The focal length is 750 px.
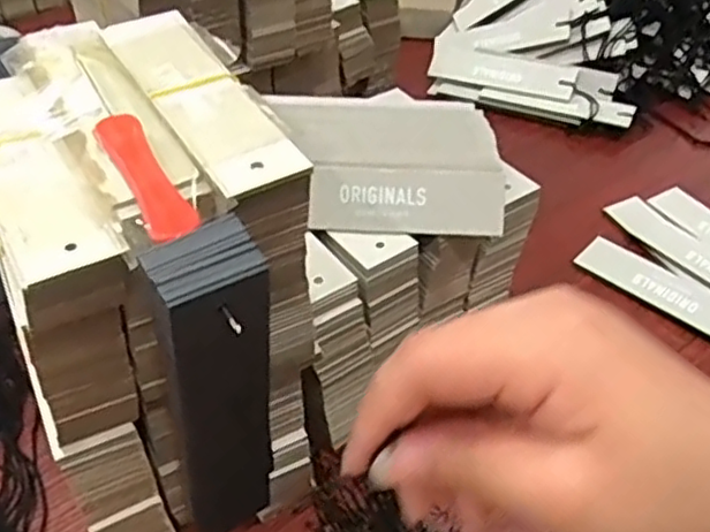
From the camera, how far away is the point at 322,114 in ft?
1.35

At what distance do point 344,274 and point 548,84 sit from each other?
0.36 meters

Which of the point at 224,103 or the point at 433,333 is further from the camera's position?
the point at 224,103

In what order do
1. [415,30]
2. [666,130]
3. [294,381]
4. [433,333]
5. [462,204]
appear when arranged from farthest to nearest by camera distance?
[415,30] > [666,130] > [462,204] > [294,381] > [433,333]

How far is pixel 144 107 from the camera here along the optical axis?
0.910ft

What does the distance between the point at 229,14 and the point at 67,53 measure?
0.19 meters

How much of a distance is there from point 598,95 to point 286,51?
28.6 centimetres

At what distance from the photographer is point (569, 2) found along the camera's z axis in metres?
0.65

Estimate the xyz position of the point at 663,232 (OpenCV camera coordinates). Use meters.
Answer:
(0.217, -0.024, 0.527)

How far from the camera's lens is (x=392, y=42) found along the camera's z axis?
61.3 centimetres

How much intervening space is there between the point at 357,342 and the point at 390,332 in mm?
27

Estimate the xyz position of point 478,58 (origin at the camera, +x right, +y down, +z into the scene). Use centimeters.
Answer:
(11.0, -18.5, 66.1)

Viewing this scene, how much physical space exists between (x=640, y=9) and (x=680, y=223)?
0.733 ft

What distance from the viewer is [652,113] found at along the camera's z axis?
636 millimetres

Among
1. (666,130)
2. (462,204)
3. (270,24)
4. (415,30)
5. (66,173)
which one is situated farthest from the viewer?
(415,30)

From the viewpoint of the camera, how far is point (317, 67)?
539mm

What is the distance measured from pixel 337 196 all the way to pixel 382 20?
0.27 meters

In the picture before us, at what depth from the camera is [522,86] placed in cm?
64.7

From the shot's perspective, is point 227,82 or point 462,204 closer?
point 227,82

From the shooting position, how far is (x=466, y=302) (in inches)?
17.24

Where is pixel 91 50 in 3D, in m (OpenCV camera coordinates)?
(-0.104, -0.085, 0.297)

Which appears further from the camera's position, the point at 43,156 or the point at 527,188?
the point at 527,188

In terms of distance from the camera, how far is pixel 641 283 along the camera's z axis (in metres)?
0.49
